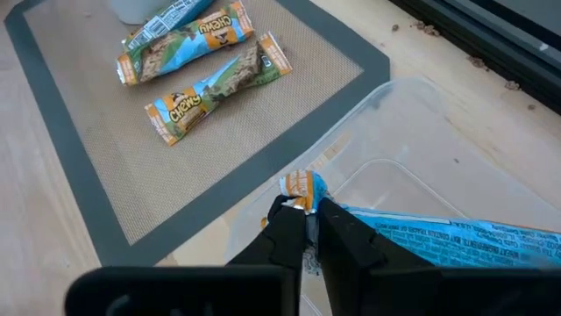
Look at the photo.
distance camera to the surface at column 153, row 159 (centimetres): 25
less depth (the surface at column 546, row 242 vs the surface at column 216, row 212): surface at column 546, row 242
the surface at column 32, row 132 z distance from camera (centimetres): 28
